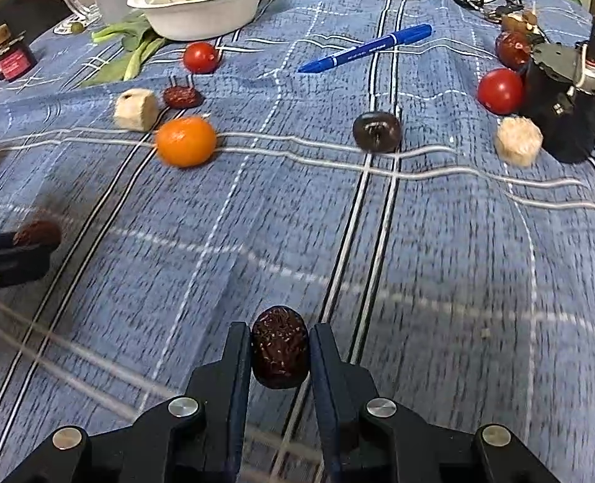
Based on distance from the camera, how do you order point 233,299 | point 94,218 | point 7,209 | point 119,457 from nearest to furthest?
point 119,457 → point 233,299 → point 94,218 → point 7,209

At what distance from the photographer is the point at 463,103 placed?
0.709 ft

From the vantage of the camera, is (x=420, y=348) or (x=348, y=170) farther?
(x=348, y=170)

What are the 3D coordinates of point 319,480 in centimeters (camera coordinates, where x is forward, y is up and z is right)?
(11.5, -8.4, 0.9)

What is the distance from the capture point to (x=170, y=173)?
0.731ft

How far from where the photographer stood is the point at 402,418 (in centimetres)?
7.6

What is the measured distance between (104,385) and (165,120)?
0.19m

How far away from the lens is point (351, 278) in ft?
0.53

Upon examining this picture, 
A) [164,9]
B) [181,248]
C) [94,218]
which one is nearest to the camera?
[181,248]

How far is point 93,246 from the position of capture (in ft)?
0.64

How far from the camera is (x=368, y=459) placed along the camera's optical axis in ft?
0.22

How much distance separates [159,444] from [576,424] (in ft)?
0.47

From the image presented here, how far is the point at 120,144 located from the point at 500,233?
0.25 meters

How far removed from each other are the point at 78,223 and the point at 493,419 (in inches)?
9.44

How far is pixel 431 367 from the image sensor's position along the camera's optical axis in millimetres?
134

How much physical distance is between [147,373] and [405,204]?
143 mm

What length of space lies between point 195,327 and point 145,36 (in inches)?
13.70

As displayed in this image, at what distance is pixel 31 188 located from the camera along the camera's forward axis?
23.8 cm

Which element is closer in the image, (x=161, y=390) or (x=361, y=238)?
(x=161, y=390)

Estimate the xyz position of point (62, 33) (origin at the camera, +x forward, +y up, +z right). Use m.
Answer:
(0.491, 0.360, -0.400)

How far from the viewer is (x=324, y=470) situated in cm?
11.7

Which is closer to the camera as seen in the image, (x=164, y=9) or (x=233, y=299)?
(x=233, y=299)

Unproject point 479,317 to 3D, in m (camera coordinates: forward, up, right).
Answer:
(0.141, -0.031, 0.075)
